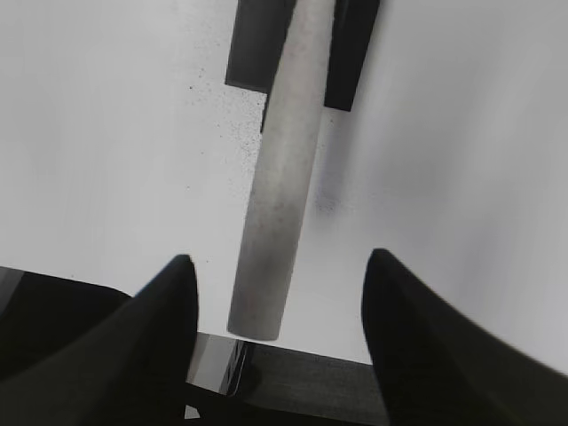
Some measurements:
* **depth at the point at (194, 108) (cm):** 26.9
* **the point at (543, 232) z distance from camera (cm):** 29.6
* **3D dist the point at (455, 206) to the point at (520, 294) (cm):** 8.8
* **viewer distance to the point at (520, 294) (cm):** 31.5
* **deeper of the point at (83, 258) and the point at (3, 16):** point at (83, 258)
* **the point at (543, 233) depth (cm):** 29.7
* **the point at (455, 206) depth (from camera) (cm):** 29.0
